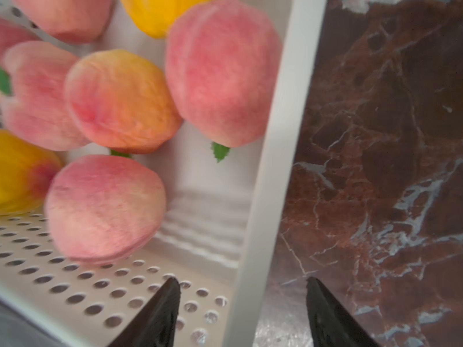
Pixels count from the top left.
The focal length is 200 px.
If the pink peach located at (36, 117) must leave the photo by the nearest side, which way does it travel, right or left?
left
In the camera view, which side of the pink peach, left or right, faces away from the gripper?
left
